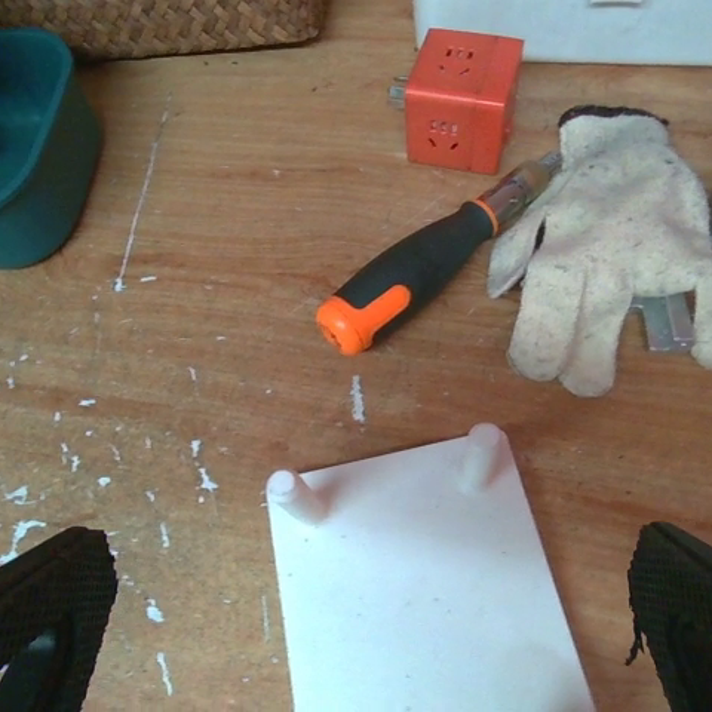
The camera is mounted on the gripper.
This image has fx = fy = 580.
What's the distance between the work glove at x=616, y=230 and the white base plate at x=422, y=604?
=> 0.20 m
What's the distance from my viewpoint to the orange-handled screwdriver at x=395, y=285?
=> 0.30 m
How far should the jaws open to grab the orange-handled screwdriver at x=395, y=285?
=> 0.03 m
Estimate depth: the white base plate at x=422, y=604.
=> 0.25 m
